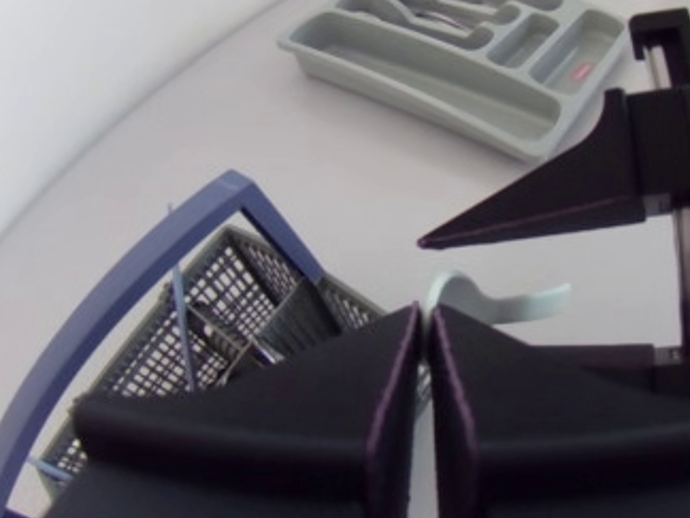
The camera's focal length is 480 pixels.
(1) Seen from the camera, which is farther off, the point at x=639, y=45 or the point at x=145, y=222?
Solution: point at x=145, y=222
(2) What is the depth value of the point at x=75, y=184 in cm?
Solution: 59.1
(3) Give the depth of the point at x=250, y=139 relative to the camera. Give it in cm.
Solution: 54.2
(4) what depth is the point at x=612, y=105 at
Give it in cm.
Solution: 10.8
(5) What is the direct line distance between the point at x=250, y=139 and the point at x=148, y=376 in cm?
Solution: 31.9
(6) Determine whether the point at x=148, y=376 or the point at x=412, y=45 is closer to the camera.
Solution: point at x=148, y=376
